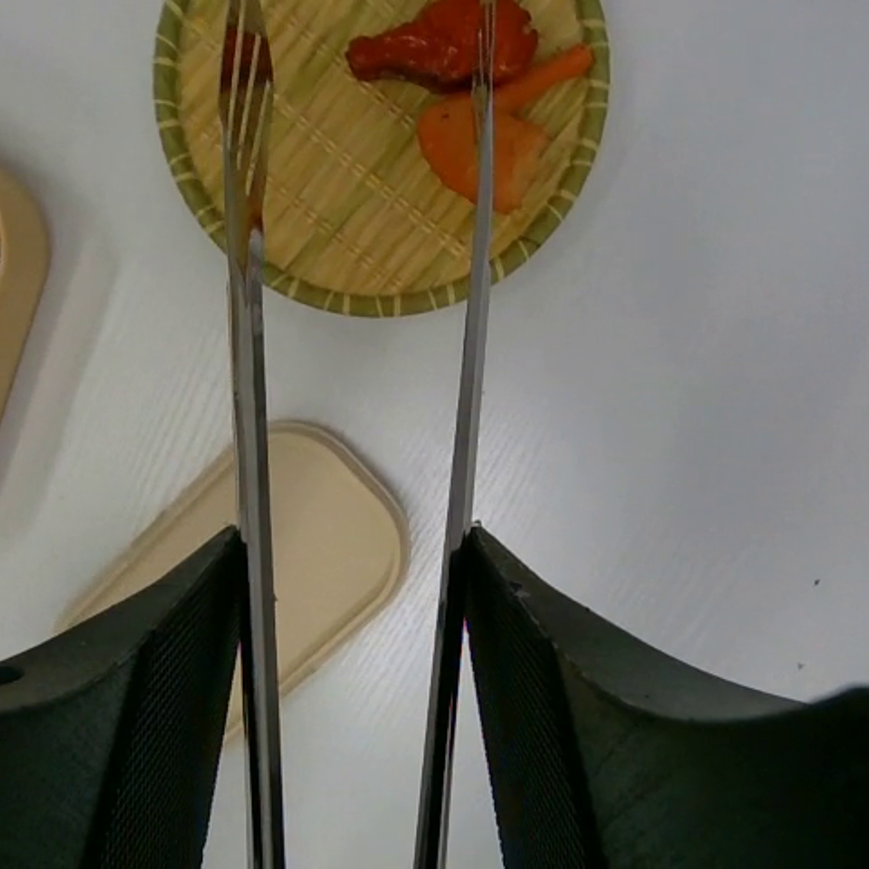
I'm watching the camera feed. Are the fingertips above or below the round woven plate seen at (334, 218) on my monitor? below
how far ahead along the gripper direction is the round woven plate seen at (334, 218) 18 centimetres
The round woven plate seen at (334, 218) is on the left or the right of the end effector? left
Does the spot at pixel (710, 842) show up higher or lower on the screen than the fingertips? lower
